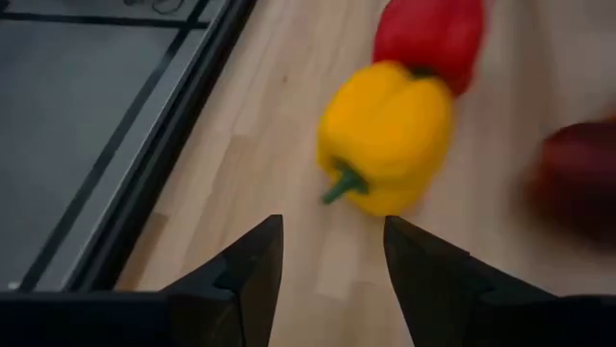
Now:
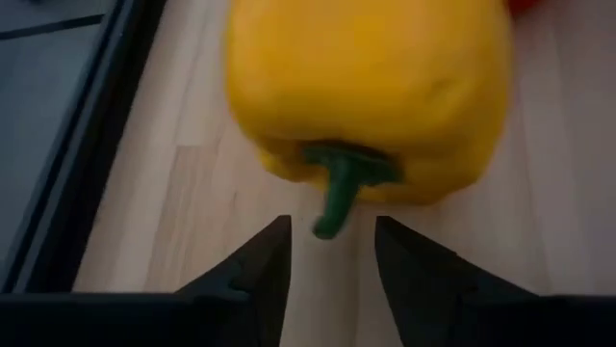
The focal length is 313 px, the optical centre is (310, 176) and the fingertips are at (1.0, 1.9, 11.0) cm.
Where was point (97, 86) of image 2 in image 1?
[193, 87]
